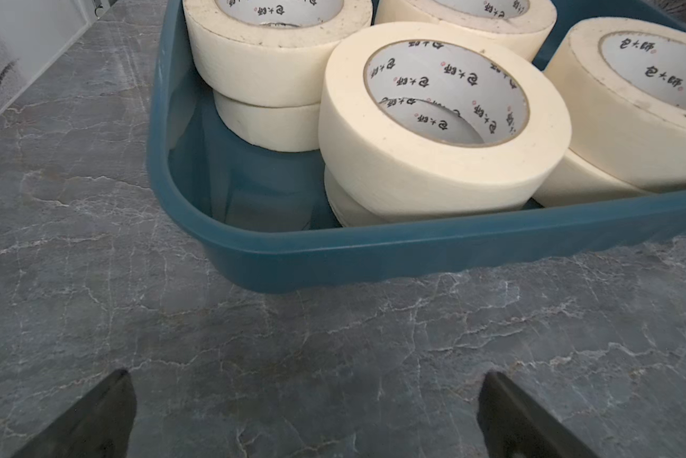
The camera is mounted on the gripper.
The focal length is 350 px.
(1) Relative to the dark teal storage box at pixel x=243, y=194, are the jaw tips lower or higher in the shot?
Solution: Lower.
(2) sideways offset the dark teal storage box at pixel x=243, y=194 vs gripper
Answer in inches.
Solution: Left 1.5 inches.
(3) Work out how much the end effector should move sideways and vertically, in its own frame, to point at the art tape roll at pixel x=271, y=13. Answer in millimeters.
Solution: Left 22 millimeters, then up 79 millimeters.
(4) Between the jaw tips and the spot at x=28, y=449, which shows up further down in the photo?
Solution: The spot at x=28, y=449.
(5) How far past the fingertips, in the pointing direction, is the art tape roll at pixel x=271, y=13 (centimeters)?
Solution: Approximately 21.0 centimeters.
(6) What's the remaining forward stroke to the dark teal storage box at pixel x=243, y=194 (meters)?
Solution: Approximately 0.137 meters.
